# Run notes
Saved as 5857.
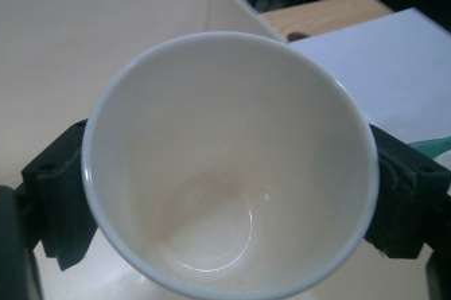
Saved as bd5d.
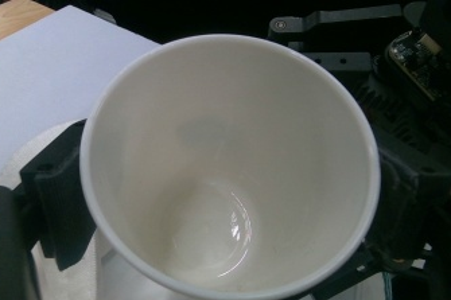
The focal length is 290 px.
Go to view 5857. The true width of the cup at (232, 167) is 0.078 metres.
